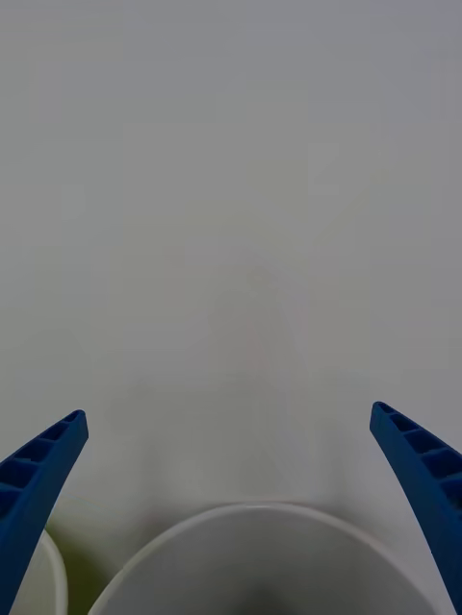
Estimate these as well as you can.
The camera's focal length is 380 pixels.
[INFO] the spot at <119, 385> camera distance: 24.3 cm
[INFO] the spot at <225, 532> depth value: 26.3 cm
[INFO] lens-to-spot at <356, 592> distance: 24.5 cm
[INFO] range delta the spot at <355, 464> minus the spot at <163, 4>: 3.4 cm
